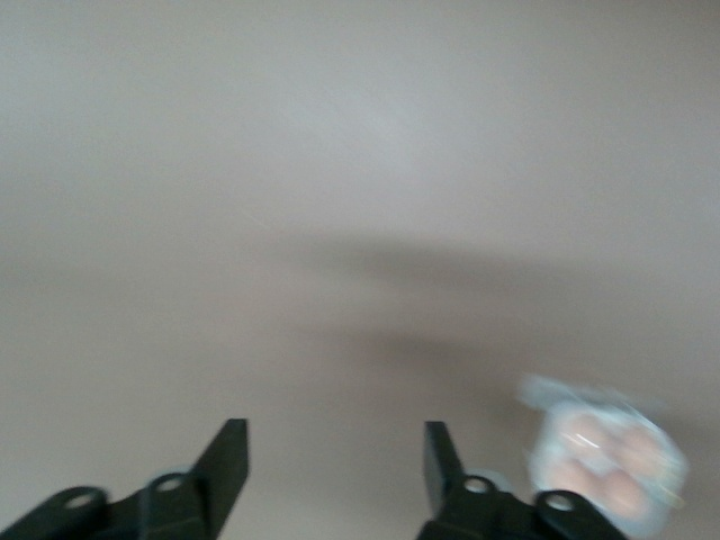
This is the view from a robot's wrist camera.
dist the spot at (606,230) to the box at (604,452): 21 cm
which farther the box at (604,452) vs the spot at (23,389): the spot at (23,389)
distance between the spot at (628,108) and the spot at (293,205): 31 cm
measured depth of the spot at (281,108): 40 cm
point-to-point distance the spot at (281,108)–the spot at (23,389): 42 cm
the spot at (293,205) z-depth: 41 cm
